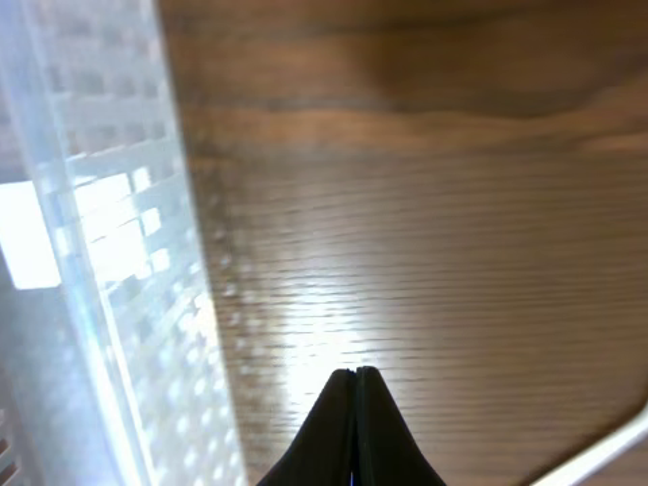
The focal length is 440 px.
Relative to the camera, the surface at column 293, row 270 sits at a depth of 0.19 m.
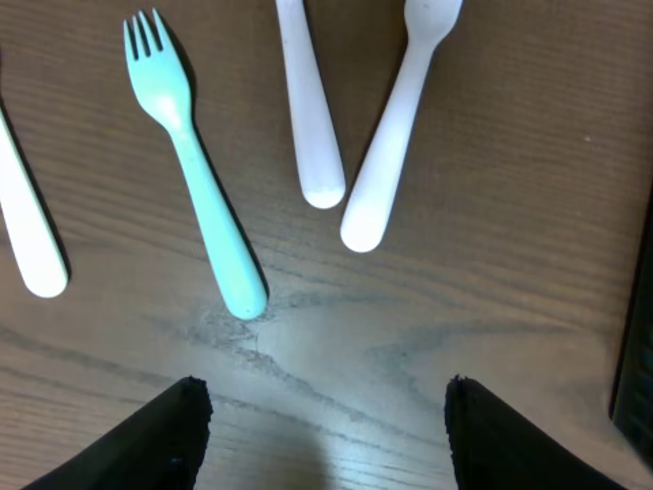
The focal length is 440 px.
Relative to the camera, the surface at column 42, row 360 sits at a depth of 0.24 m.
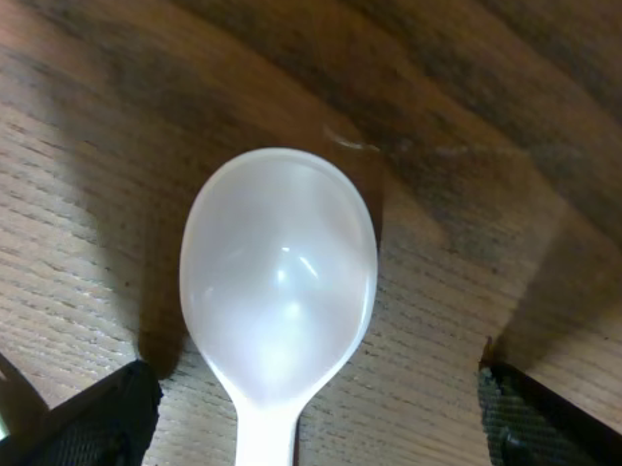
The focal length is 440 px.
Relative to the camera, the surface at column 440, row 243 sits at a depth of 0.08 m.
